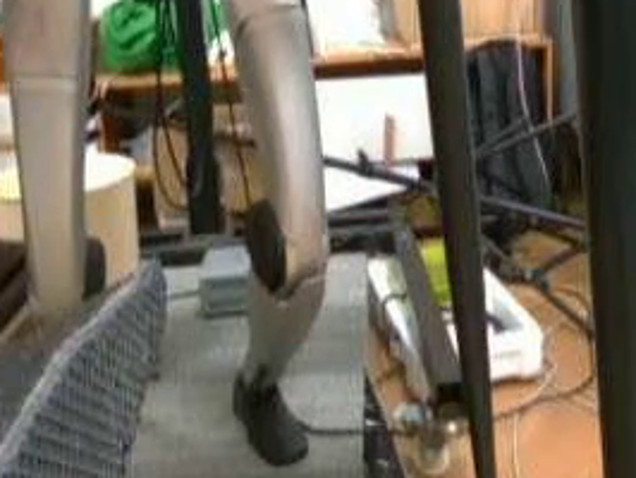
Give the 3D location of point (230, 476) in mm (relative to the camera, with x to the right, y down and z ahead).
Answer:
(-123, 258, 1130)

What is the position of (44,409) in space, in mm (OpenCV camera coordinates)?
(-31, 15, 91)

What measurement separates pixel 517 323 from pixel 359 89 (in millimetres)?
850

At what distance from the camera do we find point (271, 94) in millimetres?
959

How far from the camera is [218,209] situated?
6.046 feet

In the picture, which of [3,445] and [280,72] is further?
[280,72]

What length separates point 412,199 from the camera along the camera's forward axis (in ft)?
6.974

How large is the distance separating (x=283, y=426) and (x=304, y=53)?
425mm

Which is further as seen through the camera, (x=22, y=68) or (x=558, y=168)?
(x=558, y=168)

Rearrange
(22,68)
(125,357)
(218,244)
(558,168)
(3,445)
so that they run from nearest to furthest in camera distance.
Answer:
1. (3,445)
2. (125,357)
3. (22,68)
4. (218,244)
5. (558,168)

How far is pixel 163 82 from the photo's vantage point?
217.3 cm

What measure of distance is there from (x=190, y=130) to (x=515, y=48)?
0.932 metres

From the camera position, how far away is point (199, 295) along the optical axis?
62.27 inches

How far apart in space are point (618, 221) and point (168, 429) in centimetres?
109.4

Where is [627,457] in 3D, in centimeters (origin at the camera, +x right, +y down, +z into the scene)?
(10.9, 5.7, 25.7)

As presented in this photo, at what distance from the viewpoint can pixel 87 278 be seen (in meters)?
1.040

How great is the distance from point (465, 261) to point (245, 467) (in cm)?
43.4

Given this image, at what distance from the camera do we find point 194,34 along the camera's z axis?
1718 mm

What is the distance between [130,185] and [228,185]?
67.6 cm

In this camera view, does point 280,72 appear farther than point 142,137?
No

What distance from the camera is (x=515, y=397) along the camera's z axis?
56.19 inches

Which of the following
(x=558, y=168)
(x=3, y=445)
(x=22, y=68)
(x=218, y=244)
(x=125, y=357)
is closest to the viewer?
(x=3, y=445)

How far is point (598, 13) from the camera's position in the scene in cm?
22.8
